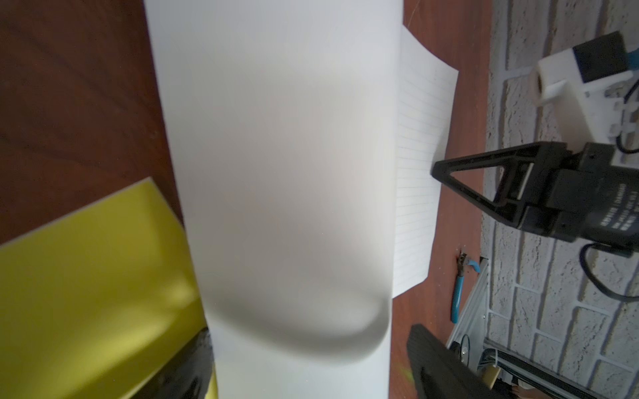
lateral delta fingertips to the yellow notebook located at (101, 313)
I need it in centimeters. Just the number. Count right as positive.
-7.4
